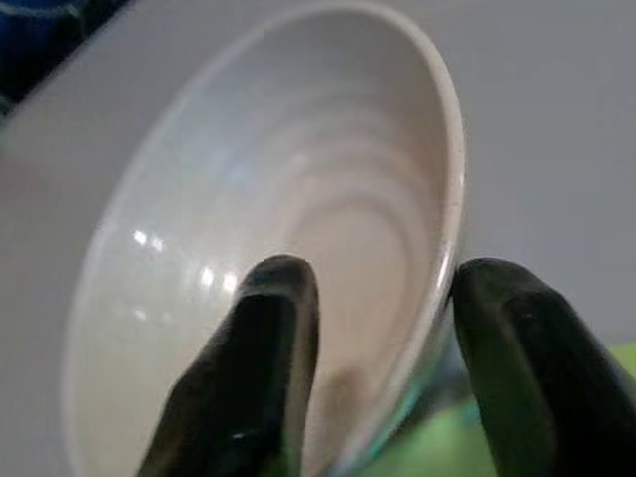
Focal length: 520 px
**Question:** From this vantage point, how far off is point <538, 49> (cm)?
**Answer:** roughly 17.0 centimeters

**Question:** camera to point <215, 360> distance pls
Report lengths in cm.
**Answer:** roughly 6.9 centimeters

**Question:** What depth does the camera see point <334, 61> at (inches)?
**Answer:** roughly 6.4 inches

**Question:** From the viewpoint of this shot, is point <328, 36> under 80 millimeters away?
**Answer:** no

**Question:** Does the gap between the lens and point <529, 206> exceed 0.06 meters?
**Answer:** yes

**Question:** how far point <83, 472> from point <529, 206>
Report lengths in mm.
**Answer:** roughly 153 millimeters

